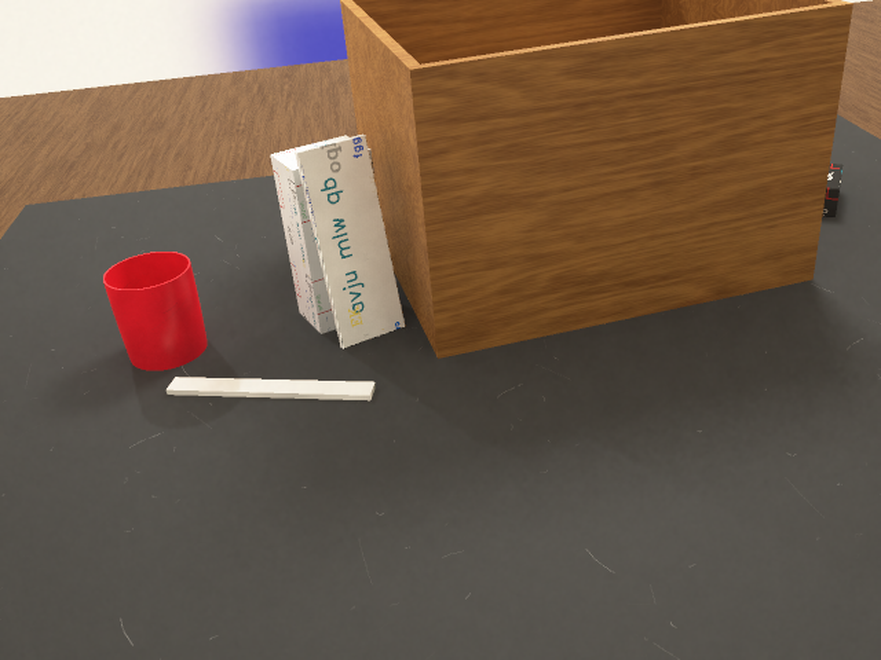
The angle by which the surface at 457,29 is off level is 90°.
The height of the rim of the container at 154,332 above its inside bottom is 1.9 in.
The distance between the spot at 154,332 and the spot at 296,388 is 3.6 in.
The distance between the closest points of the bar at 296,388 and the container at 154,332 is 0.6 in.
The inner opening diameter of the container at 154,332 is 1.9 in.
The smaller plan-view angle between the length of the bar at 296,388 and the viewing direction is 78°.
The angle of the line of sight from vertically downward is 60°.
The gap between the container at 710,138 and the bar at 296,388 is 1.7 in.
